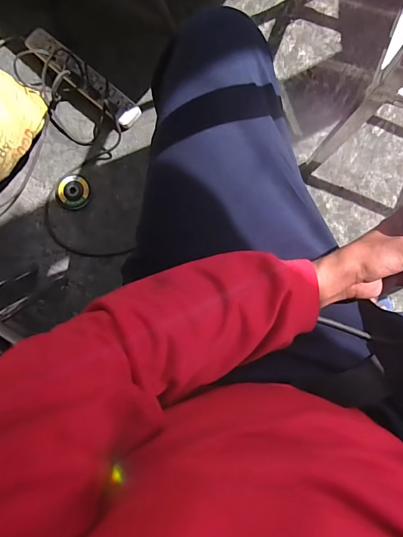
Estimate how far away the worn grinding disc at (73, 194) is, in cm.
92.1
